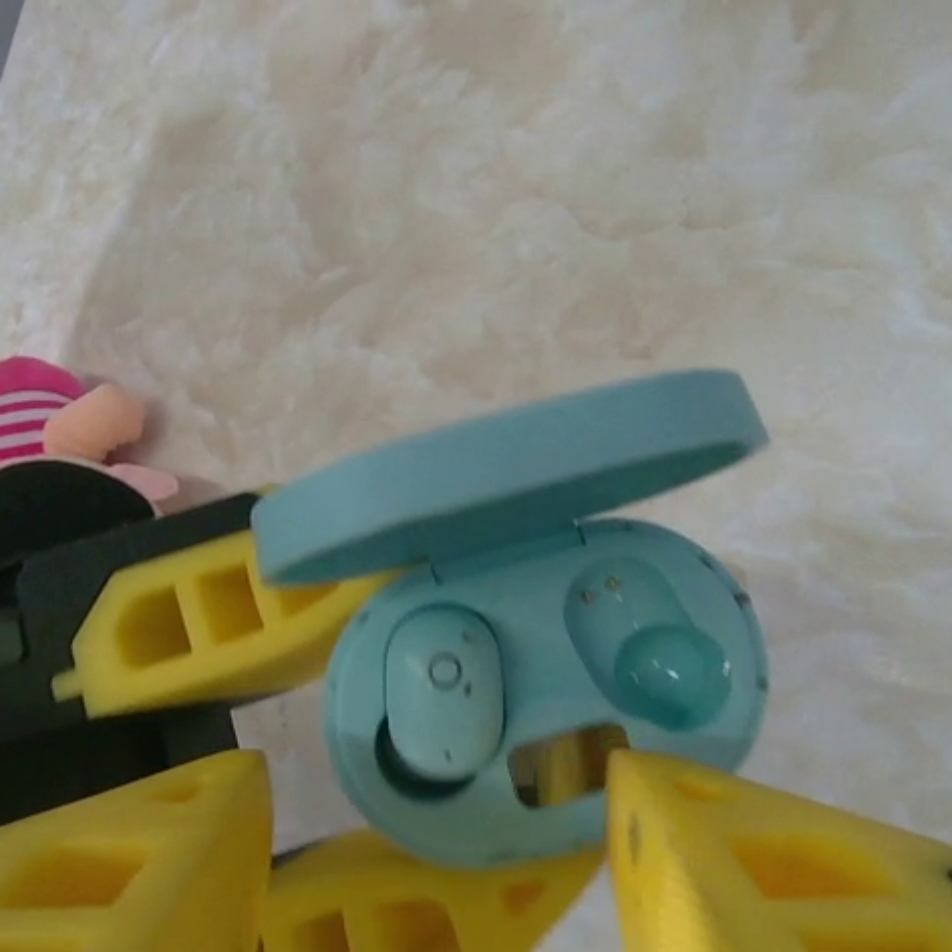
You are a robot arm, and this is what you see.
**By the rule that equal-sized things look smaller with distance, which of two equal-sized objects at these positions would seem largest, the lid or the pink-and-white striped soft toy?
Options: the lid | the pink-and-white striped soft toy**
the lid

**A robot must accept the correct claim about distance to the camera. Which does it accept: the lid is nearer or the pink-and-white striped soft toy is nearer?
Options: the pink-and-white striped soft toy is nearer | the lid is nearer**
the lid is nearer

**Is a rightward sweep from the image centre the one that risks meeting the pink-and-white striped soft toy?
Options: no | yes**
no

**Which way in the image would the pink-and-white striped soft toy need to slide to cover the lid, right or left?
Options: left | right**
right

